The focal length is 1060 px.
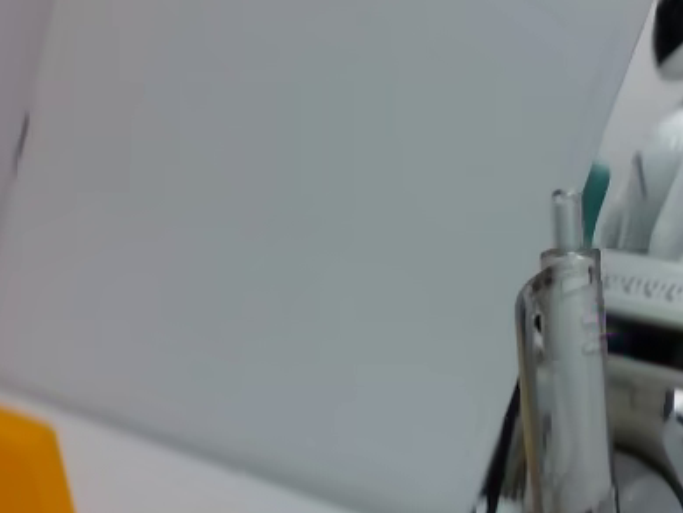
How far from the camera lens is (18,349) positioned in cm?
81.1

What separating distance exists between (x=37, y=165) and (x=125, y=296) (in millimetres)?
116

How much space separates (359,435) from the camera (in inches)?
31.16

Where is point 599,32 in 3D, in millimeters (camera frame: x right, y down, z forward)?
(177, -154, 739)

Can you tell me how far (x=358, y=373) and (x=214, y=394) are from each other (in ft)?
0.361

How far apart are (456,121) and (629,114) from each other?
162.6cm

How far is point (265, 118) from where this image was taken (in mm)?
770

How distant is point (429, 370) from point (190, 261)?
194 millimetres

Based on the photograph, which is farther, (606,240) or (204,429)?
(606,240)

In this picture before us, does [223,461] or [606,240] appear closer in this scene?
[223,461]

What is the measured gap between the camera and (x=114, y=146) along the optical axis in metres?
0.784

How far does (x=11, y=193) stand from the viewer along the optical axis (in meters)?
0.795

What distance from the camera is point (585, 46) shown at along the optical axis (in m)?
0.741

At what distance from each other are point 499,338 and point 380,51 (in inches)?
8.77

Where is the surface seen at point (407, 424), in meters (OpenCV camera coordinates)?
(0.049, 0.125, 0.787)

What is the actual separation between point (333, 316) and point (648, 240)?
1254mm

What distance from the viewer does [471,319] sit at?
0.772m

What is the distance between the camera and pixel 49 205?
0.794m

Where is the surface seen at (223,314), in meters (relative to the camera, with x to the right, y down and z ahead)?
(-0.088, 0.043, 0.791)

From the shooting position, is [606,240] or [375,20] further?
[606,240]

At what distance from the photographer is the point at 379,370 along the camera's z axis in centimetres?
78.4
